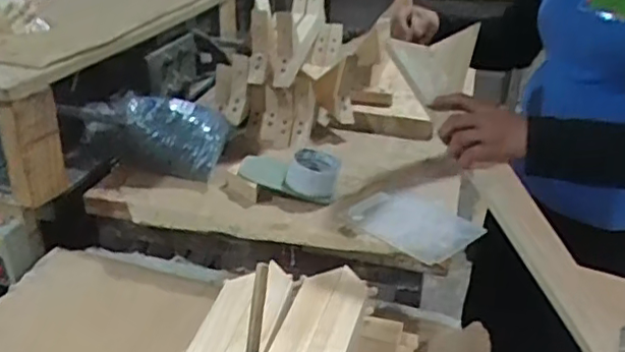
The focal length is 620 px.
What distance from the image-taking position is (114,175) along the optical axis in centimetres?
108.6

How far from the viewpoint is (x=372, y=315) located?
2.898 feet

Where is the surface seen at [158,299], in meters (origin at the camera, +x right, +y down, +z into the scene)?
(-0.242, 0.194, 0.977)

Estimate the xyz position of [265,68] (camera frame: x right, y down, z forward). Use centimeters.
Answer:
(-9.6, -21.8, 126.6)

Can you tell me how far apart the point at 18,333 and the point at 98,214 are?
0.245 metres

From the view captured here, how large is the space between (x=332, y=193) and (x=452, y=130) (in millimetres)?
292

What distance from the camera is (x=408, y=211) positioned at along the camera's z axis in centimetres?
101.6

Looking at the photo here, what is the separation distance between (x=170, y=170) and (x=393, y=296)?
1.503 ft

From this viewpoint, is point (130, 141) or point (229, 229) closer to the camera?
point (229, 229)

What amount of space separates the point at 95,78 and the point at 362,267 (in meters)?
0.773

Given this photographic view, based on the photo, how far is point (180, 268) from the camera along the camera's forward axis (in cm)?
104.6

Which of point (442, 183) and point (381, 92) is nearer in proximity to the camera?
point (442, 183)

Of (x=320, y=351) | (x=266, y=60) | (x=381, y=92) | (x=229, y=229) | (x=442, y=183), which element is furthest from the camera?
(x=381, y=92)

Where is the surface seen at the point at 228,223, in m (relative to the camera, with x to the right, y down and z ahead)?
(-0.132, 0.075, 0.981)

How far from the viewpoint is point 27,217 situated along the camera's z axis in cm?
108.3

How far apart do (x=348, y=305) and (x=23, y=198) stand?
0.581 meters

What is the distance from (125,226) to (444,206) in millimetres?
545

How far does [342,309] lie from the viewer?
0.778m

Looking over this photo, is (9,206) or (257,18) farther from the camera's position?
(257,18)

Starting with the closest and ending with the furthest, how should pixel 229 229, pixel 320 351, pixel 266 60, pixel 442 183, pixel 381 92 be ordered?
pixel 320 351
pixel 229 229
pixel 442 183
pixel 266 60
pixel 381 92

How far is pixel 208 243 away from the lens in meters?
1.023

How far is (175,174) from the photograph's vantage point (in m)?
1.124

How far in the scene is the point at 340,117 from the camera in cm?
132.7
